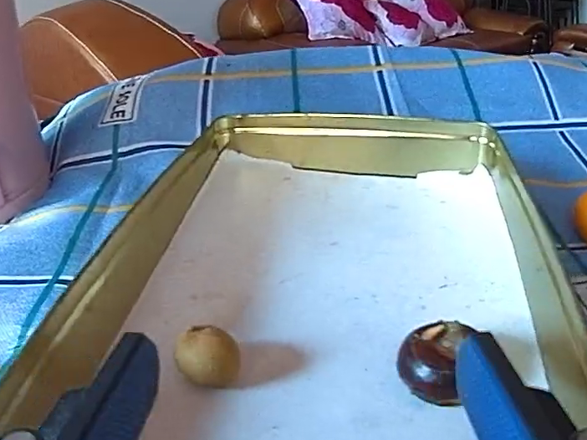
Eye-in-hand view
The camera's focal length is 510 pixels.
Give the horizontal direction the gold tin tray near x=87, y=273 has to move in to be centred in the image.

Right.

To put the gold tin tray near x=87, y=273 where the small tan fruit near x=206, y=356 is, should it go right or left in the photo?

Right.

For moving the gold tin tray near x=87, y=273 to the small tan fruit near x=206, y=356, state the direction in the image: up or down.

Down.

i want the dark mangosteen near x=434, y=365 where the gold tin tray near x=87, y=273 is. how far left/right, up/down and forward/back in camera terms? Measure in millimetres.

138 mm left; 31 mm up; 20 mm forward.

